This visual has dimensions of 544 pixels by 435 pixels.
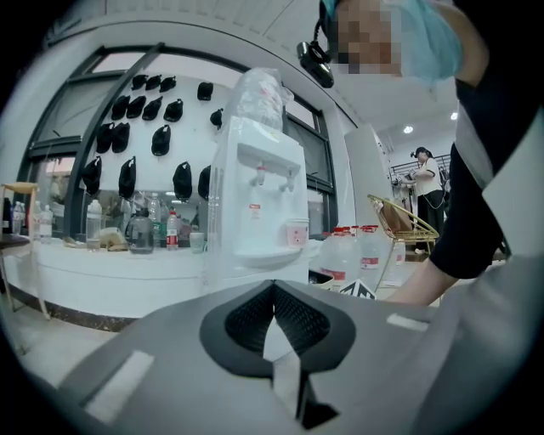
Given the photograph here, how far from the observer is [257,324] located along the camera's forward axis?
8.0 cm

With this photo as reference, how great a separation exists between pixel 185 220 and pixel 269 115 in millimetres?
800

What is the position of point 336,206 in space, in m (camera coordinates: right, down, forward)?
(0.885, -0.149, 1.636)

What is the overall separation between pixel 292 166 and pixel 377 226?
984 mm

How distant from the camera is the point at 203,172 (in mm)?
792

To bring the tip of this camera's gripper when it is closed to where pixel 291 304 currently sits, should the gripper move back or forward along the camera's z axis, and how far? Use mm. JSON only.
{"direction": "back", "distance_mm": 29}

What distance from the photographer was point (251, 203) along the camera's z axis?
1.155ft

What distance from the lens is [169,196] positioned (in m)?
0.73

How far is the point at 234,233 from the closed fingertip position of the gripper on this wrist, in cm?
20.0

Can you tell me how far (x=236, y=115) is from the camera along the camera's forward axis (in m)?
0.40

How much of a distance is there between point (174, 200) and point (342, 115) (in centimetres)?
274.3

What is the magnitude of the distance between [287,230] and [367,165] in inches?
62.50

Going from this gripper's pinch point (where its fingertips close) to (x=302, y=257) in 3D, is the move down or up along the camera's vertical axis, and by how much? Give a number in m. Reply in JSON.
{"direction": "down", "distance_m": 0.081}

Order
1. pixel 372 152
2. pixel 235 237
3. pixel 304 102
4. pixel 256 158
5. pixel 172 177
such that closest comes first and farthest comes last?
pixel 235 237, pixel 256 158, pixel 172 177, pixel 372 152, pixel 304 102

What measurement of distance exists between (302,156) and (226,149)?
280mm

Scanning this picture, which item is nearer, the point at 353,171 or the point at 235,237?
the point at 235,237

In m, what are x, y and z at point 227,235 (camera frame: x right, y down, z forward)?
(-0.099, 0.043, 0.278)

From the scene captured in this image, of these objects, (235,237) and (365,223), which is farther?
(365,223)

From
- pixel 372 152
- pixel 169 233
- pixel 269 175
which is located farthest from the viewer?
pixel 372 152

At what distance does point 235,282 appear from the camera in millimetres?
279

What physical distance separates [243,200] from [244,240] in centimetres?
10.7

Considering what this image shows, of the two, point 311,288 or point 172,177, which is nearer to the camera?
point 311,288

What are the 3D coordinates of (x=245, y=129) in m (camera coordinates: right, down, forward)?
(-0.074, -0.247, 0.316)

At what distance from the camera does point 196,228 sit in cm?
81.9

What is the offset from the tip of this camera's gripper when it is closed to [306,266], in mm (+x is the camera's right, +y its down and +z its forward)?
(112, 116, 303)

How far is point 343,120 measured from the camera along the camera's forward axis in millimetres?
1720

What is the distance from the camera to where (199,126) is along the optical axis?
82.9cm
